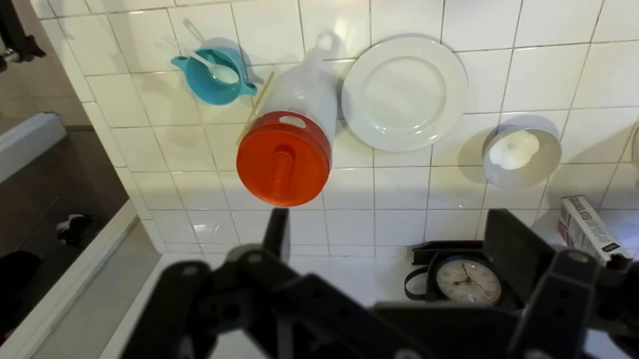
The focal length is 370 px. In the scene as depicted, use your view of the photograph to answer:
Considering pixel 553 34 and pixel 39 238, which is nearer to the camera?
pixel 553 34

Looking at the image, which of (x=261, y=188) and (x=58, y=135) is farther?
(x=58, y=135)

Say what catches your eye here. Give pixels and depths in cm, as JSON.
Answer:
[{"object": "white mound", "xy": [514, 149], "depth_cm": 66.7}, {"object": "white spoon", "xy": [223, 74], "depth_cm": 63.4}]

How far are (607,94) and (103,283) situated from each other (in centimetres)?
112.7

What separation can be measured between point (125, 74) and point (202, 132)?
0.171 meters

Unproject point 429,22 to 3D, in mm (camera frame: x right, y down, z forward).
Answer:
(169, -246, 571)

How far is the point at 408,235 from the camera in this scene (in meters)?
0.849

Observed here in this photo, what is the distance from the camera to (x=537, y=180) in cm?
66.2

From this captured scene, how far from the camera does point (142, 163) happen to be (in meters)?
0.805

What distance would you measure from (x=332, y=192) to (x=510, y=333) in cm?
71.3

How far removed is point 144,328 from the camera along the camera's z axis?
8.5 cm

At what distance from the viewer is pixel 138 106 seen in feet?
2.355

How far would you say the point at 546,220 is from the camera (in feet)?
2.533

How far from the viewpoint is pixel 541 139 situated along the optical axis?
641mm

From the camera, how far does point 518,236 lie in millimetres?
135

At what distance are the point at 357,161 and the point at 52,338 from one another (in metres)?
0.745

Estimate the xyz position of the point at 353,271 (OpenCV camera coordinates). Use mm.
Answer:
(79, 222, 886)

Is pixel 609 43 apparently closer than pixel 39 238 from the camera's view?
Yes
